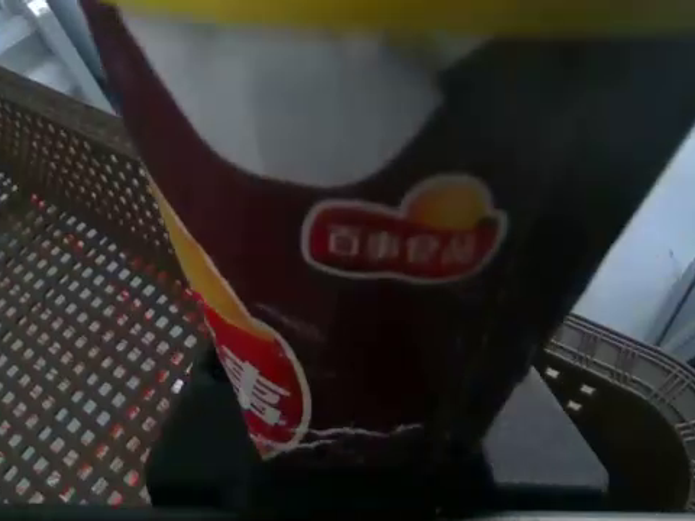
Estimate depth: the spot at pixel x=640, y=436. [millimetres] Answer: The depth is 160 mm.
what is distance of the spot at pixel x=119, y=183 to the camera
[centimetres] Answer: The camera is 26.1 cm from the spot at pixel x=119, y=183.
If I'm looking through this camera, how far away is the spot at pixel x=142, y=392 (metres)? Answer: It's roughly 0.257 m from the lens.
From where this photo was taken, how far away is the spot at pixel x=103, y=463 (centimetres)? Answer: 23.9 cm.
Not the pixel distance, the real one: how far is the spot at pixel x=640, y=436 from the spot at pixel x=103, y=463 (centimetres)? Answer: About 24.3 cm.
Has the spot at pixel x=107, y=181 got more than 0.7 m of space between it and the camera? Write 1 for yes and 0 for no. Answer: 0
